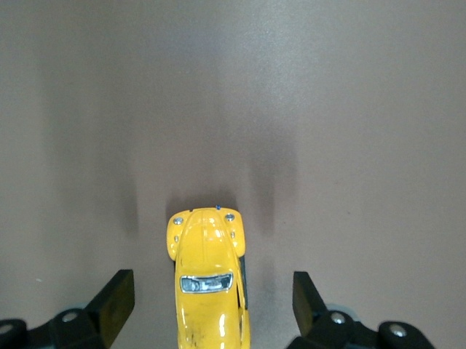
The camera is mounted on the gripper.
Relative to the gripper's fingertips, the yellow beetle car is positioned 5 millimetres to the left, 21 millimetres up and 1 millimetre back.
